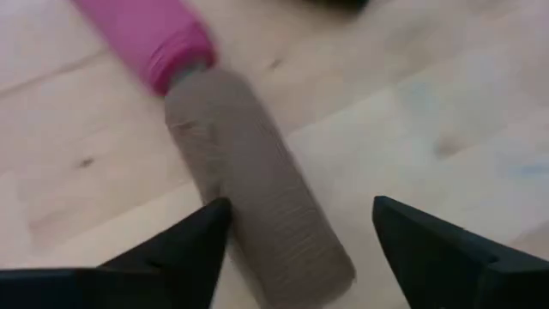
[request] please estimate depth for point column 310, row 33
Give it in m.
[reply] 0.167 m
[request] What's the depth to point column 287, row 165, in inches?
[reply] 4.7 in
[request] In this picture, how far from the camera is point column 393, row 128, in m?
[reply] 0.153 m
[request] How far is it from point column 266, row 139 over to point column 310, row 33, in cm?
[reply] 8.6 cm
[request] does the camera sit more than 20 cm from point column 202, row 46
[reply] no
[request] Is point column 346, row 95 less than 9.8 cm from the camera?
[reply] no
